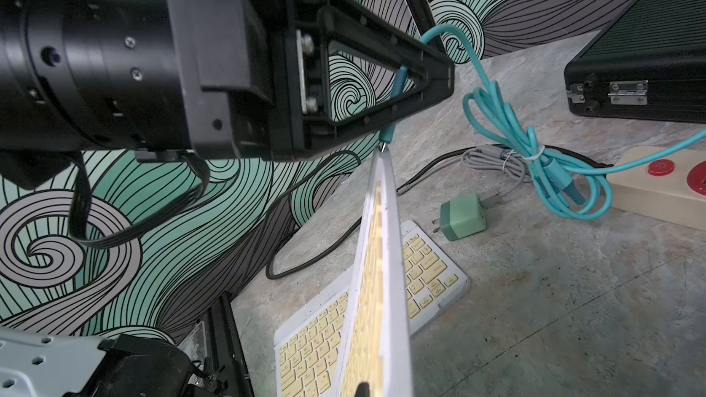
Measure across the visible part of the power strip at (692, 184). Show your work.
Real span ≈ 5.7 cm
Endpoints: (689, 226), (696, 150)
Apparent span = √((696 - 689)² + (226 - 150)²) = 76 px
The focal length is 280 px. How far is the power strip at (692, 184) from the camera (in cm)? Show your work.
Distance = focal length · real span / apparent span = 280 · 5.7 / 76 = 21.0 cm
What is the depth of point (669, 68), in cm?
24.5
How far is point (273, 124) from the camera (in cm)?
11.7
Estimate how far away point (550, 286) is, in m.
0.24
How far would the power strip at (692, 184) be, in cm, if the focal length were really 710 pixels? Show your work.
Distance = focal length · real span / apparent span = 710 · 5.7 / 76 = 53.2 cm
